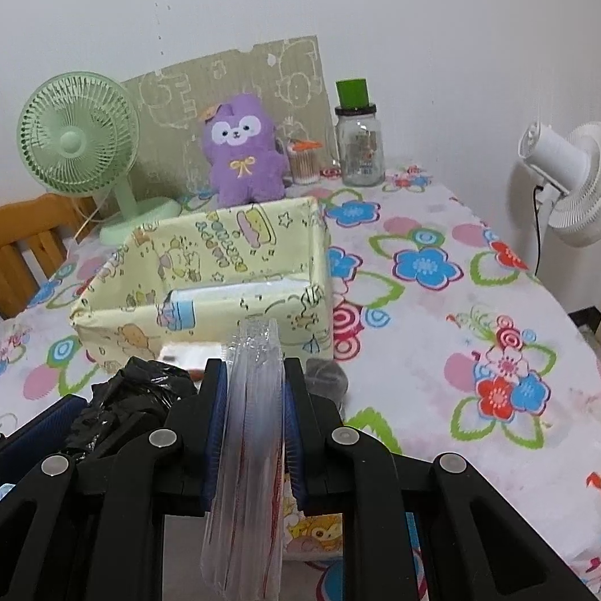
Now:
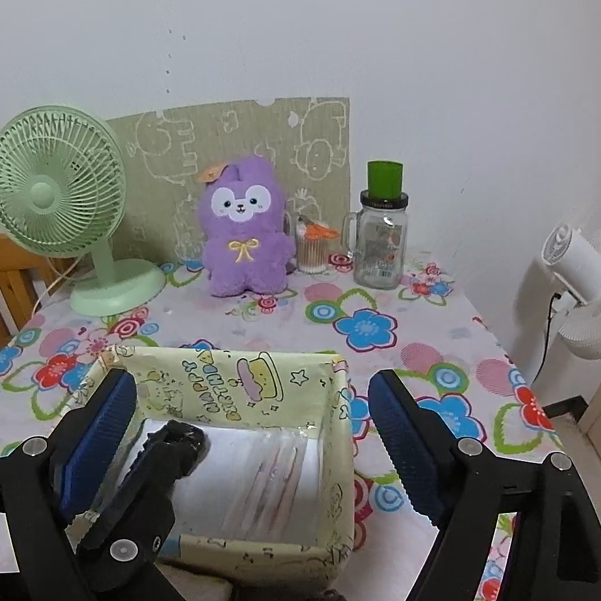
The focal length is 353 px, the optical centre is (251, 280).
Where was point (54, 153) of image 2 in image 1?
[77, 107]
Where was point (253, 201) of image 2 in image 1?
[246, 128]
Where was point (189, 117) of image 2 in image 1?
[183, 71]
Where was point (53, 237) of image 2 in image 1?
[83, 176]
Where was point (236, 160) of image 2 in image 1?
[228, 99]
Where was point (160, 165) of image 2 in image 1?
[165, 115]
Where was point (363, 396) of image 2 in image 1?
[352, 254]
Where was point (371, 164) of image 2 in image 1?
[340, 83]
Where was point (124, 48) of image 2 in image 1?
[119, 24]
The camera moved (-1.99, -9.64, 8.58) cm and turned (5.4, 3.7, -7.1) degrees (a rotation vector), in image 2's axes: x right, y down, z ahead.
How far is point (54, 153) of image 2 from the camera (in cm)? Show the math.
Same point in image 1: (77, 107)
Lens distortion: too large to triangulate
Estimated depth ≈ 36.0 cm
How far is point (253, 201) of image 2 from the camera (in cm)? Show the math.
Same point in image 1: (246, 128)
Lens distortion: too large to triangulate
Estimated depth ≈ 51.7 cm
